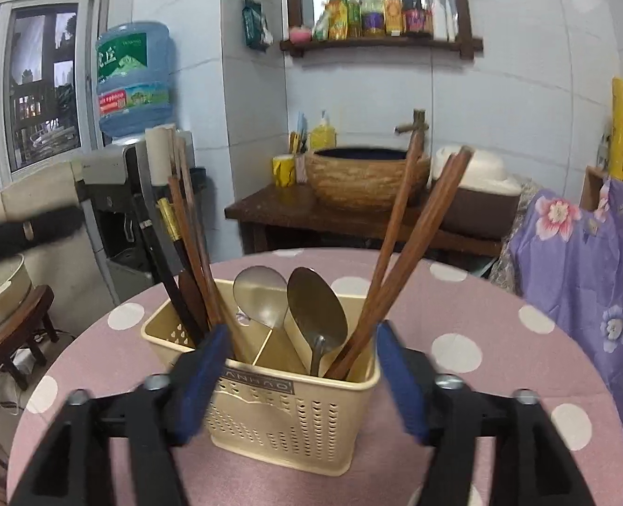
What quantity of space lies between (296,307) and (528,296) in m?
0.637

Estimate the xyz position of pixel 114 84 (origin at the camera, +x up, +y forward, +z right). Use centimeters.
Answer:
(50.6, 59.4, -58.4)

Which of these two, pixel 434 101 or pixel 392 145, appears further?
pixel 392 145

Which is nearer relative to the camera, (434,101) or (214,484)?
(214,484)

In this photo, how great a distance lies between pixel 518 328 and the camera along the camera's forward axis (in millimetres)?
333

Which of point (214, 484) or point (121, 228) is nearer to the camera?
point (214, 484)

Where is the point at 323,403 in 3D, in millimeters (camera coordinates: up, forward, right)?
(-77, 133, 7)

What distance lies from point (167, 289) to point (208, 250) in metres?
0.933

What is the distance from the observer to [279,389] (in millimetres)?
135

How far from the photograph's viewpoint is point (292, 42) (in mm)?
878

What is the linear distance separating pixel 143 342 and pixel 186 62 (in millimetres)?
874

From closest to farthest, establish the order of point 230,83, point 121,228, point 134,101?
point 134,101
point 230,83
point 121,228

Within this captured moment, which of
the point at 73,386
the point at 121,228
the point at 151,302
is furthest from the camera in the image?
the point at 121,228

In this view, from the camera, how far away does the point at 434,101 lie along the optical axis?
0.876 meters

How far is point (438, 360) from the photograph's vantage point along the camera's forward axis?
1.009 ft

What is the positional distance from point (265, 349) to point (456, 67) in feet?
3.605

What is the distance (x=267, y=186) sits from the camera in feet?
3.463

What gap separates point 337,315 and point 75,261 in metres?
1.087

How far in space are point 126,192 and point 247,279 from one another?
2.412 ft

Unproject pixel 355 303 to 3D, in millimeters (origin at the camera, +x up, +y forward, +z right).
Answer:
(-32, 180, 28)

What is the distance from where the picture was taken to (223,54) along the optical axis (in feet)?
2.273

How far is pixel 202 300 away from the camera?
194 mm

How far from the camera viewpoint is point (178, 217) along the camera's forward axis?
18.5 cm
